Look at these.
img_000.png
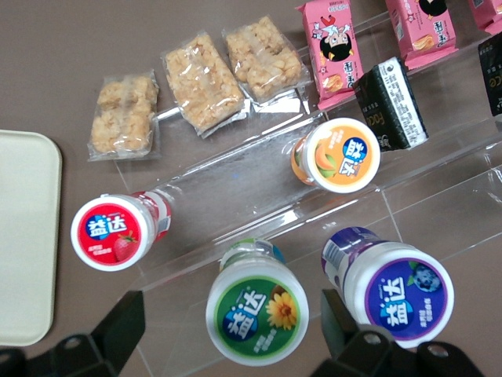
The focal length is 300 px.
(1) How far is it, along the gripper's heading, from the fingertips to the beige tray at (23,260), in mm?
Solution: Roughly 215 mm
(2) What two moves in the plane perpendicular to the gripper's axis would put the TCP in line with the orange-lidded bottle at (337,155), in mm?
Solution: 69 mm right, 68 mm up
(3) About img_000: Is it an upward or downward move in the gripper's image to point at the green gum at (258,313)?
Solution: Down
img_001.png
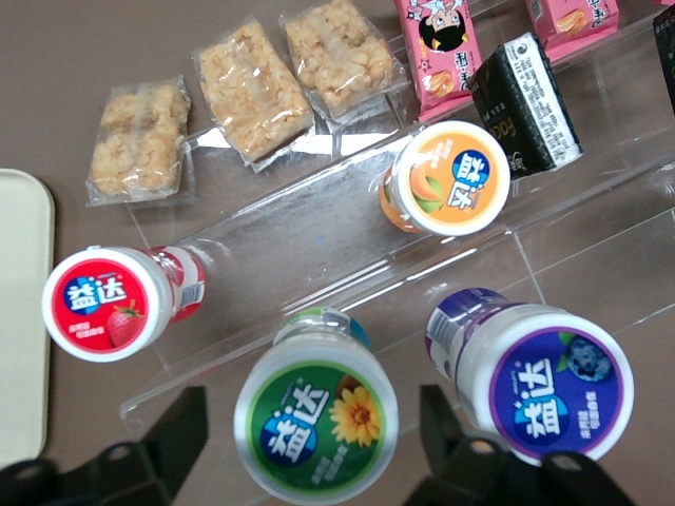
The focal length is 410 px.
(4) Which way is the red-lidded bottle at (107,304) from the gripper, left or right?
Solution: Left
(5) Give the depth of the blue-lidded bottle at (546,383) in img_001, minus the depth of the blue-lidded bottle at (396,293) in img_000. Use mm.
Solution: -27 mm
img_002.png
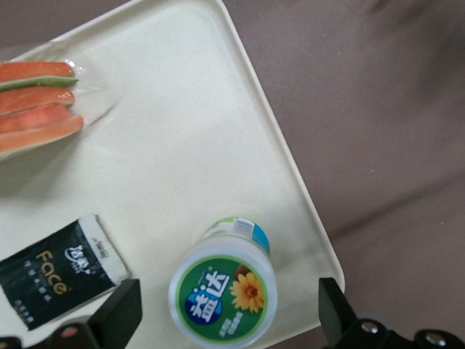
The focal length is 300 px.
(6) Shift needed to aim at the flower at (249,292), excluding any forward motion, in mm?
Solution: 9 mm right, 1 mm down
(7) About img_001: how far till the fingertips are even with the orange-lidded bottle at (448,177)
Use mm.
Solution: Roughly 48 mm
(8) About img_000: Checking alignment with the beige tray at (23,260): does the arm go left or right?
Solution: Left
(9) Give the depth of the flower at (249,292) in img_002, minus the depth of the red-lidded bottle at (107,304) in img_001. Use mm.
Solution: -44 mm
